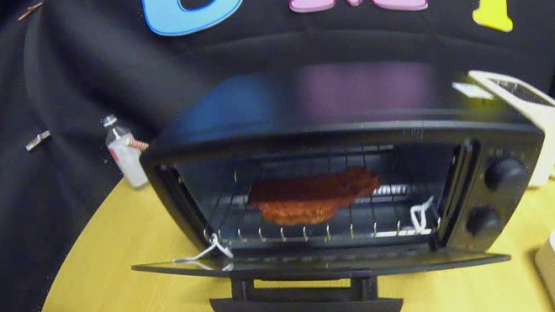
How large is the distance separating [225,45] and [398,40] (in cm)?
46.9

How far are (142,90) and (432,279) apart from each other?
3.000 ft

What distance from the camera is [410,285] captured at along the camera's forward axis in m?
0.23

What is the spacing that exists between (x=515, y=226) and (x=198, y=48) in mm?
860

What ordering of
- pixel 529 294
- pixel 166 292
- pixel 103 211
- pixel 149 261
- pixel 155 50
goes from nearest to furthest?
pixel 529 294 → pixel 166 292 → pixel 149 261 → pixel 103 211 → pixel 155 50

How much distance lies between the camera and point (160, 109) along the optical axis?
0.82m

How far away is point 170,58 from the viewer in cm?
74.3

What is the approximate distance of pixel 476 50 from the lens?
0.62m

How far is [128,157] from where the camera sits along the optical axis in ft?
1.85

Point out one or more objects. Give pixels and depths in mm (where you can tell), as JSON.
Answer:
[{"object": "small clear bottle", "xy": [122, 148]}, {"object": "yellow wooden table", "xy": [117, 278], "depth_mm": 350}, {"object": "black toaster oven", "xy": [336, 177]}, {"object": "white boxy appliance", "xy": [526, 111]}, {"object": "wire rack", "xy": [319, 224]}]

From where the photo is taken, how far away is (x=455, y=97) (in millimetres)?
194

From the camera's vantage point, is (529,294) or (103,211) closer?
(529,294)

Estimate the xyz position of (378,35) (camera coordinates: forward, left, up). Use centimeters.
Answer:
(66.0, -25.0, 39.7)

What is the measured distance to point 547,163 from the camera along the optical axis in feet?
0.91

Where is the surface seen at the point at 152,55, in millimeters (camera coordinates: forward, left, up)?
(736, 391, 371)

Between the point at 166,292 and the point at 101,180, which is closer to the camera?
the point at 166,292

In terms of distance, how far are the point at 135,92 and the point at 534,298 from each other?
3.466 feet

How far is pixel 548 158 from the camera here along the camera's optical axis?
10.75 inches
